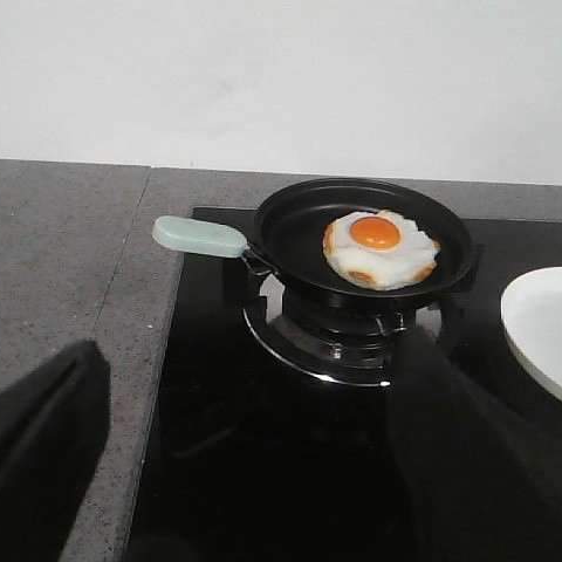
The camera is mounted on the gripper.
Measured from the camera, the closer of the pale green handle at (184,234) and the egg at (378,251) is the pale green handle.
